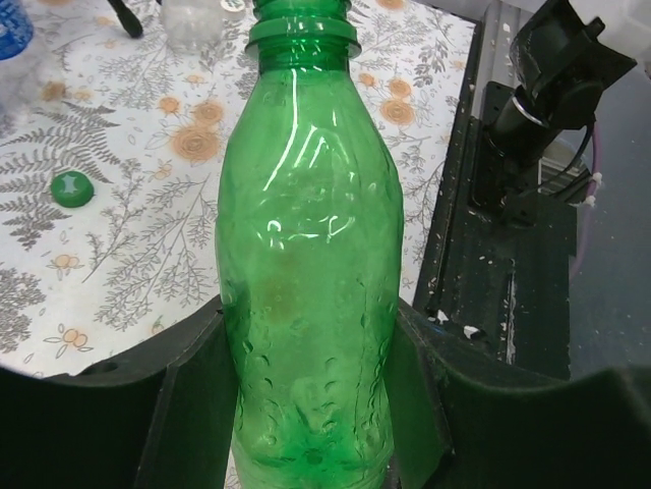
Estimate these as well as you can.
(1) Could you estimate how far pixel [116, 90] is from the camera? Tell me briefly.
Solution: The estimated depth of pixel [116, 90] from the camera is 391 millimeters.
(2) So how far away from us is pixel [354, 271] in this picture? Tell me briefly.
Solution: From where the picture was taken, pixel [354, 271] is about 100 millimeters away.
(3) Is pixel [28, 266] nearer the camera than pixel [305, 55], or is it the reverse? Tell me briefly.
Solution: Weighing pixel [28, 266] against pixel [305, 55] for camera distance, the nearer is pixel [305, 55].
